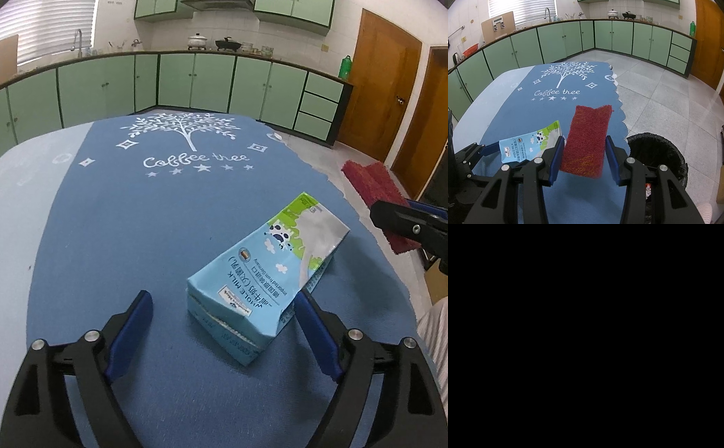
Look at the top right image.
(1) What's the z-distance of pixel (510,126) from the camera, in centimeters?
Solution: 21.4
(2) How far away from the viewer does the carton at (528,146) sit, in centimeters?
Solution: 16.1
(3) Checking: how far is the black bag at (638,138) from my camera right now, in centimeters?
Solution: 40.4
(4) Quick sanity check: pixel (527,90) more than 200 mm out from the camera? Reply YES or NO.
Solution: YES
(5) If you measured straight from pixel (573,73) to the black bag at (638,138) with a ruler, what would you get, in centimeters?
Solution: 34.1
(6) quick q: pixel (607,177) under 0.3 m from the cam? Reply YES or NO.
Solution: YES
